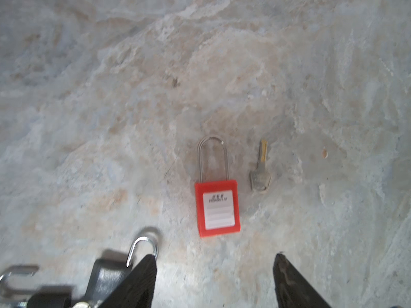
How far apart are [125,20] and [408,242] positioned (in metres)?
0.395

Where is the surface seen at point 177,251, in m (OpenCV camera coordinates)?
(-0.028, 0.091, 0.168)

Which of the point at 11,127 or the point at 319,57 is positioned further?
the point at 319,57

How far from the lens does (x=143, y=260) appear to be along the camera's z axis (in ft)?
0.285

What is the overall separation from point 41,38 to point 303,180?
283 mm

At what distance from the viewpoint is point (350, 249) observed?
0.625 feet

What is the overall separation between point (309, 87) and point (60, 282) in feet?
1.007

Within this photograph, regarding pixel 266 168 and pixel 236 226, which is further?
pixel 266 168

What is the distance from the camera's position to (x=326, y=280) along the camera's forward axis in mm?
185

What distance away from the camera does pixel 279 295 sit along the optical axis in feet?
0.253

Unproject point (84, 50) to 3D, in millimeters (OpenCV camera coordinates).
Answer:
(-111, -88, 168)

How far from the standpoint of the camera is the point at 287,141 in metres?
0.188

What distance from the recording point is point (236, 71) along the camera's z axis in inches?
7.28

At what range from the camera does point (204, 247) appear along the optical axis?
0.562 feet

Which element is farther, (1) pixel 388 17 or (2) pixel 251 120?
(1) pixel 388 17

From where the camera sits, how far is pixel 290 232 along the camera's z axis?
0.183 metres

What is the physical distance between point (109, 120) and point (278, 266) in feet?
0.564
